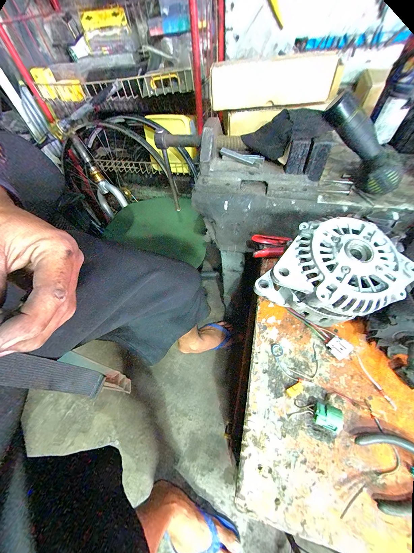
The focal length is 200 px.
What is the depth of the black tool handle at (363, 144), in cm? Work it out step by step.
Edge pixels: (332, 103), (392, 191)
Actual span ≈ 19.1 cm
Span in pixels = √((392 - 332)² + (191 - 103)²) = 107 px
Depth = focal length · actual span / span in pixels = 200 · 19.1 / 107 = 35.7 cm
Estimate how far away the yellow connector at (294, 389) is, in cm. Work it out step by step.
Edge pixels: (286, 394), (302, 383)
Actual span ≈ 2.6 cm
Span in pixels = √((302 - 286)² + (394 - 383)²) = 19 px
Depth = focal length · actual span / span in pixels = 200 · 2.6 / 19 = 27.4 cm
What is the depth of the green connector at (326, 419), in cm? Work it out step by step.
Edge pixels: (313, 410), (343, 424)
Actual span ≈ 4.1 cm
Span in pixels = √((343 - 313)² + (424 - 410)²) = 33 px
Depth = focal length · actual span / span in pixels = 200 · 4.1 / 33 = 24.8 cm
